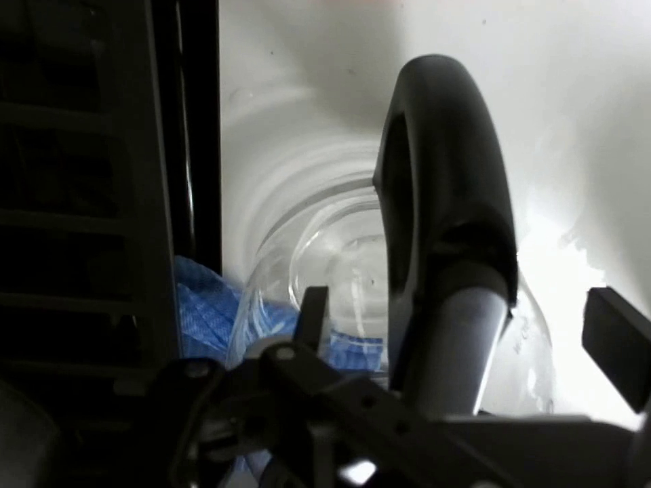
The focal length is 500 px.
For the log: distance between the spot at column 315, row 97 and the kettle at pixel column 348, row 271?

10.4 cm

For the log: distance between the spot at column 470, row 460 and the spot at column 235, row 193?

21.8 cm

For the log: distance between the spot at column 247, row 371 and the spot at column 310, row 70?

16.0 cm

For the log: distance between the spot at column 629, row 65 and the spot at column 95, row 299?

28.7 cm

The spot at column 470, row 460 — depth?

Its depth is about 7.3 cm.

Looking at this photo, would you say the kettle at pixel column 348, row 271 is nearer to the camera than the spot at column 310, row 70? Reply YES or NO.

NO.

